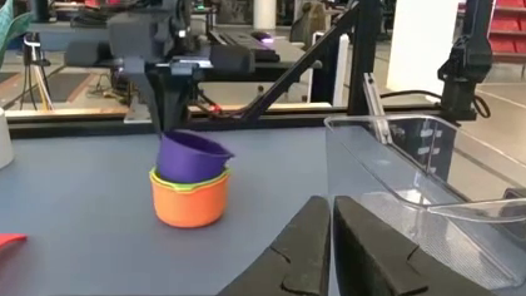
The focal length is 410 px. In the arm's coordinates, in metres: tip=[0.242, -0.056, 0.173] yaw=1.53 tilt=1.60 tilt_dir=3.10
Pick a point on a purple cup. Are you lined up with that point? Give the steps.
Purple cup: pixel (193, 157)
Going straight down, the gripper lands: below the picture
Error right in the picture ≈ -0.107 m
Error up in the picture ≈ 0.285 m
Picture right, in the arm's axes = (cos(yaw), sin(yaw)) = (cos(1.53), sin(1.53)) = (0.041, 0.999)
Picture up, in the arm's axes = (-sin(yaw), cos(yaw)) = (-0.999, 0.041)
Move = error right × picture right + error up × picture up = -0.107 × (0.041, 0.999) + 0.285 × (-0.999, 0.041) = (-0.289, -0.095) m
Goal = tip + move = (0.242, -0.056) + (-0.289, -0.095) = (-0.047, -0.151) m
Distance to move = √((-0.289)² + (-0.095)²) = 0.304 m
Lined up (within 0.02 m)? 0.304 ≥ 0.02, so no
